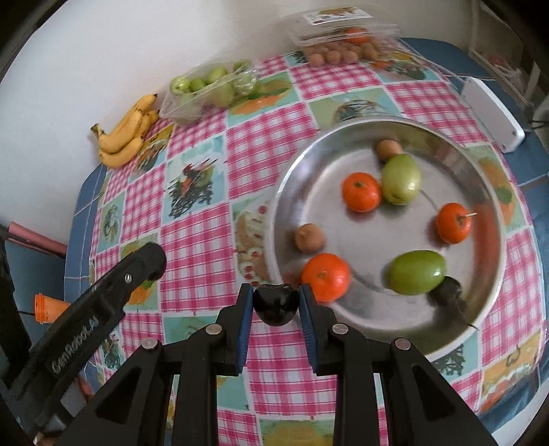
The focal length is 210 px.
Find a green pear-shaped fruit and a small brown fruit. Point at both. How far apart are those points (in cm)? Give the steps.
Green pear-shaped fruit: at (401, 175), depth ≈ 15.3 cm
Small brown fruit: at (309, 239), depth ≈ 18.1 cm
Difference across the image ≈ 9.7 cm
Depth difference = 18.1 − 15.3 = 2.8 cm
Distance = √(difference across the image² + depth difference²) = √(9.7² + 2.8²) = 10.1 cm
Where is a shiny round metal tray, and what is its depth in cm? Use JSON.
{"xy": [369, 240], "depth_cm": 18.3}
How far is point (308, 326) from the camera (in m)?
0.088
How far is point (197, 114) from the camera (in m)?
0.301
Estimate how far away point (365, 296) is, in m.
0.170
